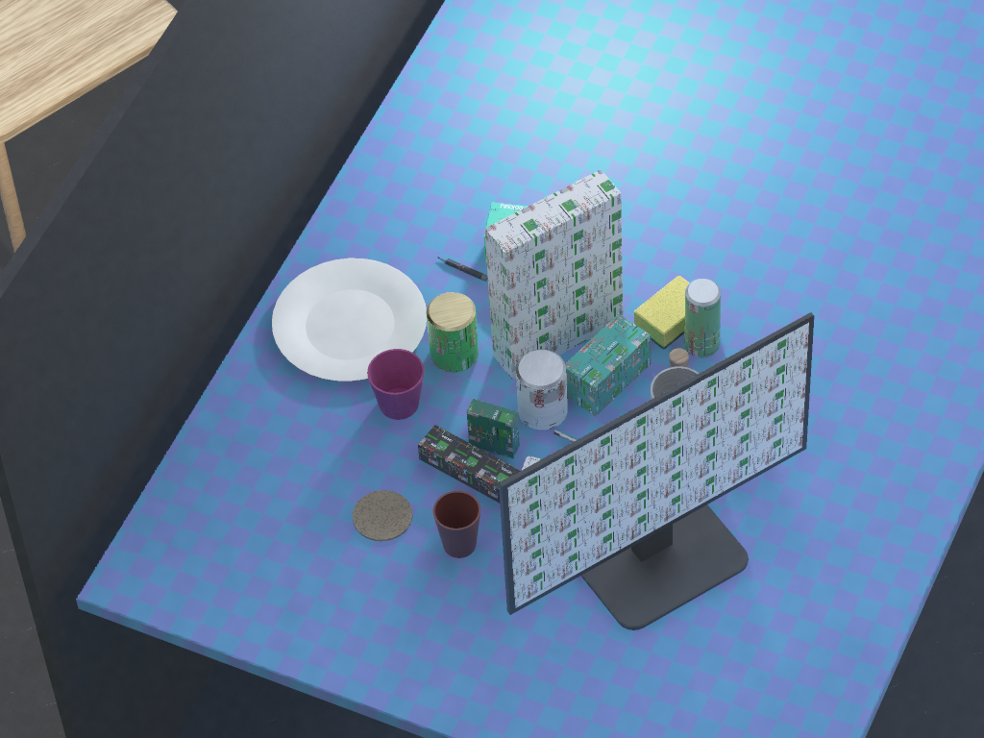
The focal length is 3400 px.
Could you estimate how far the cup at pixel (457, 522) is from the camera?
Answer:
4.95 m
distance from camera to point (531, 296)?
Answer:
5.00 m
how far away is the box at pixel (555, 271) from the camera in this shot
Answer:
4.99 m
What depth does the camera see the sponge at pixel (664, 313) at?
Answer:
5.14 m
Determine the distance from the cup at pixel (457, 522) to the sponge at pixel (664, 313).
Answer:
0.48 m
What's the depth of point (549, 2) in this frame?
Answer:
5.59 m
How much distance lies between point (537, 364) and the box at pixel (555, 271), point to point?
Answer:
0.14 m
